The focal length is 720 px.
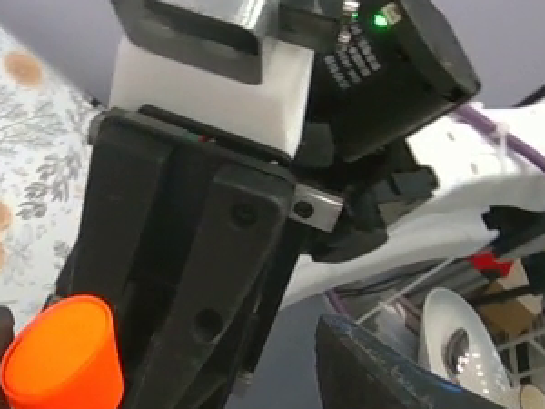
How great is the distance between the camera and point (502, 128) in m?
0.428

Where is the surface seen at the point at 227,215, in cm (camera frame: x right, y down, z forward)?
(-1.3, 0.3, 19.7)

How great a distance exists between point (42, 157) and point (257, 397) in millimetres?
301

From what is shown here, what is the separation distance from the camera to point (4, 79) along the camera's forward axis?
640 mm

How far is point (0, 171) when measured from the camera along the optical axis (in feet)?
1.912

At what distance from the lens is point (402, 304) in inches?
37.33

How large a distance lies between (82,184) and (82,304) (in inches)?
20.72

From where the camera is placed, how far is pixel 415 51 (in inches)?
9.98

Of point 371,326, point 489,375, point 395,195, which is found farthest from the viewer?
point 489,375

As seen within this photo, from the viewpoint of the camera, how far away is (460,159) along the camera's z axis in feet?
1.320

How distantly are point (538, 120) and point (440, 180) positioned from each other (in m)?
0.113

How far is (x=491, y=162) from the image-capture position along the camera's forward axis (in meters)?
0.419

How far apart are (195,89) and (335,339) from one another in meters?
0.105

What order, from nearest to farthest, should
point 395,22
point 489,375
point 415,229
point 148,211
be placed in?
point 148,211 → point 395,22 → point 415,229 → point 489,375

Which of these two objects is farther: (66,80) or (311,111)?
(66,80)

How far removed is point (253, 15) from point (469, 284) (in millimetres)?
912

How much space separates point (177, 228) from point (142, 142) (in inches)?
1.14

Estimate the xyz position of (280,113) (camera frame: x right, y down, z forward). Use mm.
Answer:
(2, -26, 210)

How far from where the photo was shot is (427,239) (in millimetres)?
507

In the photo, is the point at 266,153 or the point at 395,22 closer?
the point at 266,153

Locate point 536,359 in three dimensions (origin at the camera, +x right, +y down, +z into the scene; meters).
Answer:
(0.985, 0.585, 2.816)

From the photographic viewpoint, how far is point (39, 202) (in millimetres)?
596

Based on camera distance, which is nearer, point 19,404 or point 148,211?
point 19,404
